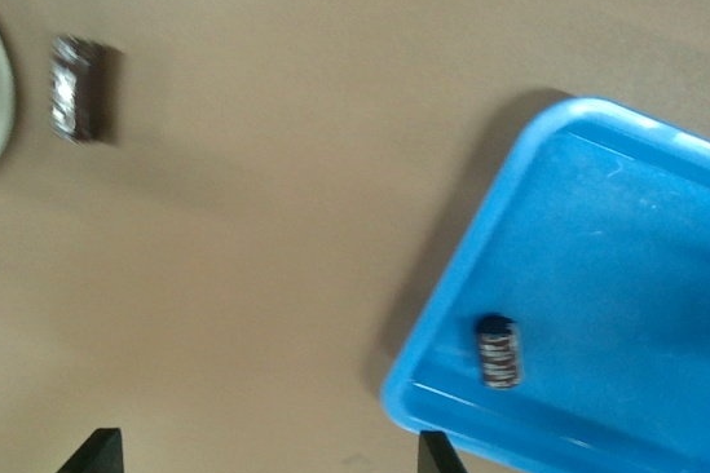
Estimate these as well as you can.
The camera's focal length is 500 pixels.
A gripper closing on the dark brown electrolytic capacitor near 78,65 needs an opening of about 3.0 cm.
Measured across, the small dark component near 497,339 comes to 2.7 cm.
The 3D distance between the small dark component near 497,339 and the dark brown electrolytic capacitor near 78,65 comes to 32.7 cm.
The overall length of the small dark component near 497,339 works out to 5.3 cm.
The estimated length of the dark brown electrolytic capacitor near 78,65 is 6.1 cm.
